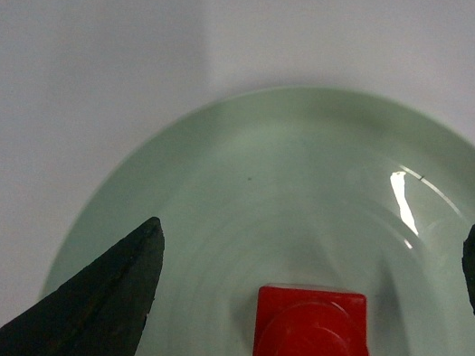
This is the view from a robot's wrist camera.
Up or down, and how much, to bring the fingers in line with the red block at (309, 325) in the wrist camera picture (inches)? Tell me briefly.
0.8 in down relative to the gripper axis.
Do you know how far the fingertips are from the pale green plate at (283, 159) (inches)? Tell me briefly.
Roughly 2.1 in.
